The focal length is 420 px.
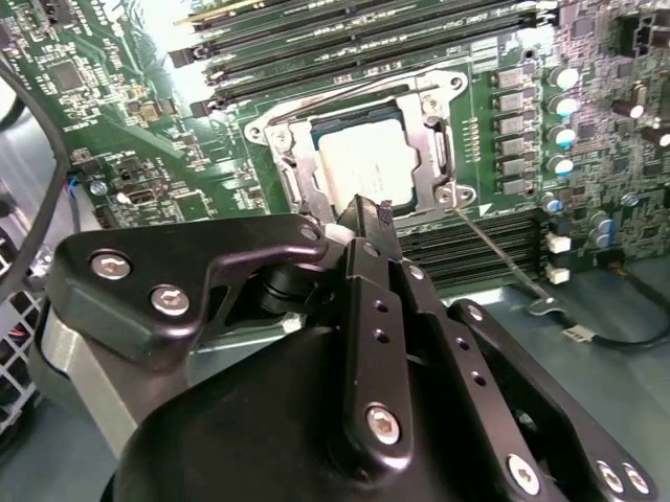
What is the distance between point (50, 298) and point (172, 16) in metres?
0.15

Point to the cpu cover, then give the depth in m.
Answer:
[431, 141], 0.189 m

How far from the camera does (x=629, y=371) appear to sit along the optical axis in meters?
0.18

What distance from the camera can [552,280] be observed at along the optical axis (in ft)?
0.71

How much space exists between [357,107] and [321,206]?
0.05m

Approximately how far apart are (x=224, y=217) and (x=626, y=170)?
204 millimetres

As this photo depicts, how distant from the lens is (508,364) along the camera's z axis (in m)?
0.10

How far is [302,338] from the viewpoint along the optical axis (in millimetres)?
83

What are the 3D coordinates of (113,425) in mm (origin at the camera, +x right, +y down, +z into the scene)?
(-35, 28, 65)

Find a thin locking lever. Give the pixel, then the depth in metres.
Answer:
[503,256], 0.227 metres

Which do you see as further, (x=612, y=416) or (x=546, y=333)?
(x=546, y=333)

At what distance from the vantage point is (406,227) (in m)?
0.22

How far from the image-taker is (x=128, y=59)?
0.18 metres

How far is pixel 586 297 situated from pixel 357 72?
0.17 metres

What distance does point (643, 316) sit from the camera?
0.20 metres

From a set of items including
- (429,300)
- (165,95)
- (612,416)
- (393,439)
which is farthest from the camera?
(165,95)

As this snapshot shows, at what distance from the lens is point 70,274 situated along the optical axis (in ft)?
0.22

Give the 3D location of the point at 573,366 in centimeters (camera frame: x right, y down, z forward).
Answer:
(11.0, 5.4, 18.9)

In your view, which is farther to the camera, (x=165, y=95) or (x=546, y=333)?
(x=546, y=333)
